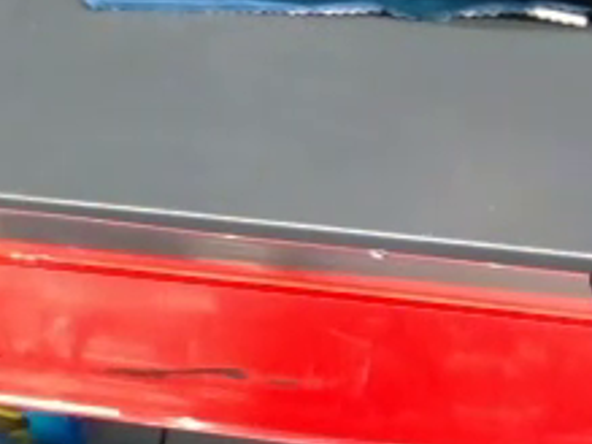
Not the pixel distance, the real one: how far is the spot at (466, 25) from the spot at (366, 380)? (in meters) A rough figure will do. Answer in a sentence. The 3D distance between the spot at (466, 25) and the spot at (366, 380) comes to 0.10 m.
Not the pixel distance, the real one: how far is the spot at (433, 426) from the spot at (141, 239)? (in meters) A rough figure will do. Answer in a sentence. The 3D distance between the spot at (433, 426) and the spot at (141, 239) comes to 0.08 m.
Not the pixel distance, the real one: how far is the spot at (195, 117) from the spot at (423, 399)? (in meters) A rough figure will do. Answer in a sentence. The 3D distance between the spot at (195, 117) and the spot at (423, 399) comes to 0.08 m.
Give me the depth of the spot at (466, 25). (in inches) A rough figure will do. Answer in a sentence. The distance between the lens and the spot at (466, 25) is 9 in.
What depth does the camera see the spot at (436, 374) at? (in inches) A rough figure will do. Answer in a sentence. The depth of the spot at (436, 374) is 7 in.
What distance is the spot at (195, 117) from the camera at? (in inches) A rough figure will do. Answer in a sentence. The range from the camera to the spot at (195, 117) is 8 in.
